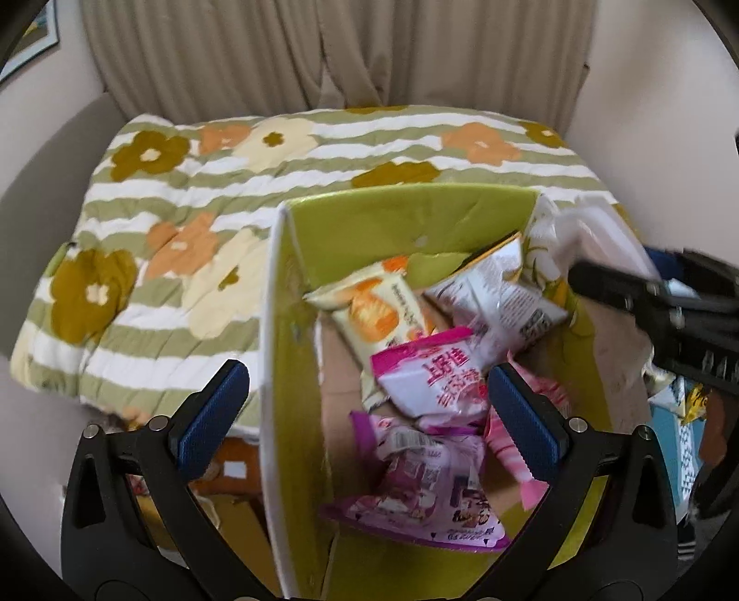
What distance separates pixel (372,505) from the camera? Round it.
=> about 0.12 m
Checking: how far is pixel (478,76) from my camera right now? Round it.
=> about 0.87 m
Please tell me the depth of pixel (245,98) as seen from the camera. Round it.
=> about 0.89 m
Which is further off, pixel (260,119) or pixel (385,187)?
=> pixel (260,119)
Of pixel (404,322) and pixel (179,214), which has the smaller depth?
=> pixel (404,322)
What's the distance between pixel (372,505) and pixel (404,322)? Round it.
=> about 0.13 m
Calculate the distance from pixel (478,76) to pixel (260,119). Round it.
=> about 0.89 m
